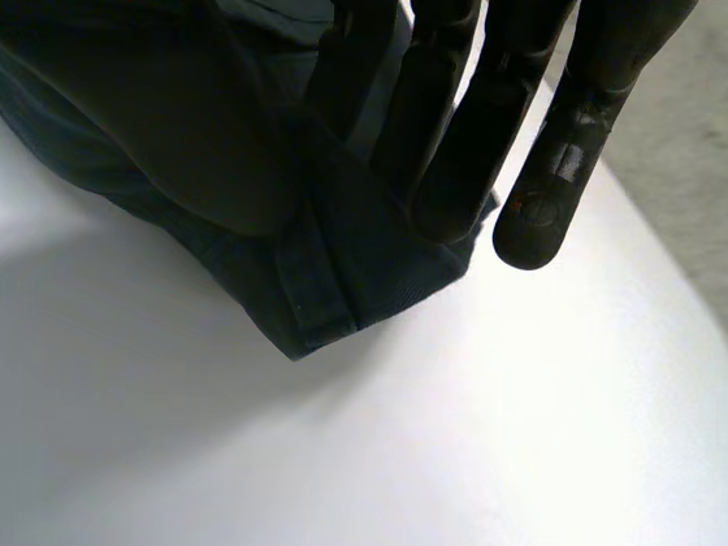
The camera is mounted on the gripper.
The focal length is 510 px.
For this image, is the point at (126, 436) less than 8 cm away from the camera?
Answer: No
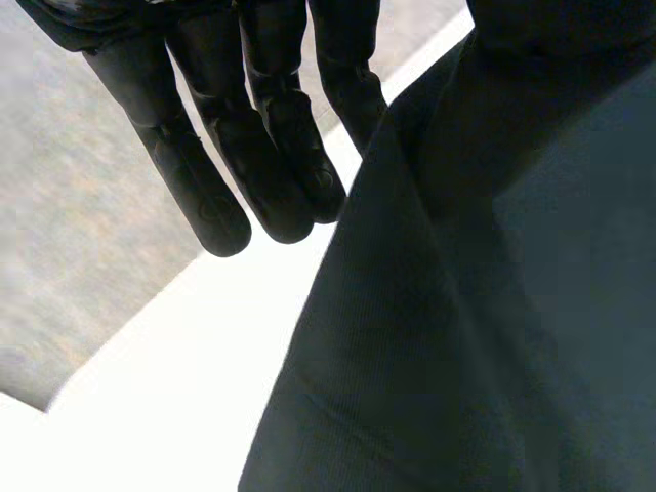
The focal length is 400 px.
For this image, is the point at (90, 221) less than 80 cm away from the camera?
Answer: Yes
